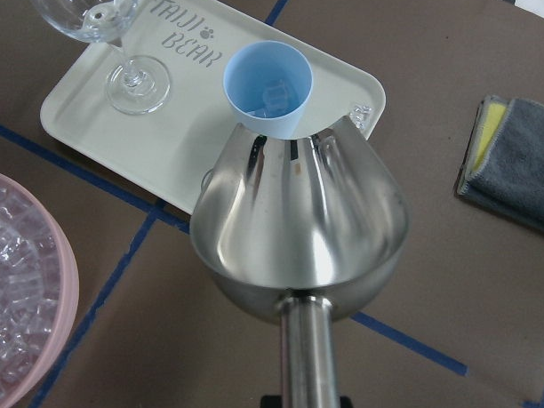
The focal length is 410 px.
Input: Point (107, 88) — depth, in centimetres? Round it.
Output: roughly 44 centimetres
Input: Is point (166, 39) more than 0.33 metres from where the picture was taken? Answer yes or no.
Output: yes
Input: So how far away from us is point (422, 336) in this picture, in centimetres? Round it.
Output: roughly 37 centimetres
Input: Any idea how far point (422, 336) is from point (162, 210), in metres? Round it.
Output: roughly 0.27 metres
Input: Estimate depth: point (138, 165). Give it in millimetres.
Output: roughly 415 millimetres
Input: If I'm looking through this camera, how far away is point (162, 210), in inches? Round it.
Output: roughly 16 inches
